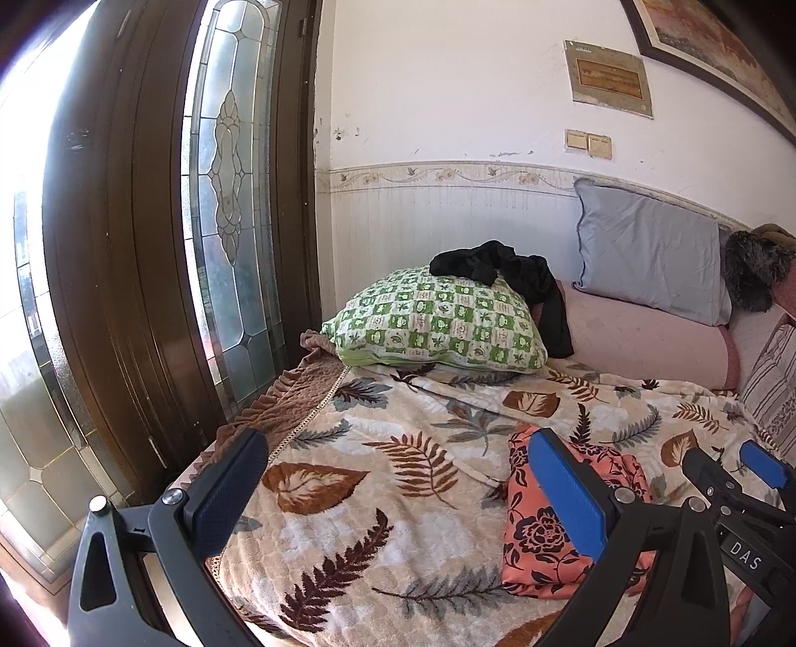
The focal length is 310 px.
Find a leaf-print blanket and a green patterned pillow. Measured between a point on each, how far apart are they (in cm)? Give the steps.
Leaf-print blanket: pixel (368, 538), depth: about 33.5 cm
Green patterned pillow: pixel (413, 315), depth: about 68.4 cm
Difference across the image: about 32.1 cm
Depth difference = 68.4 - 33.5 = 34.9 cm
Total distance = sqrt(difference across the image^2 + depth difference^2) = sqrt(32.1^2 + 34.9^2) = 47.4 cm
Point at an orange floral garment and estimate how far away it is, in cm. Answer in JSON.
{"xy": [543, 565], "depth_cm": 23.9}
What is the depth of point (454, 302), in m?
0.694
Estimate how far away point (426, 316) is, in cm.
68.0
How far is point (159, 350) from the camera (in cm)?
63.3
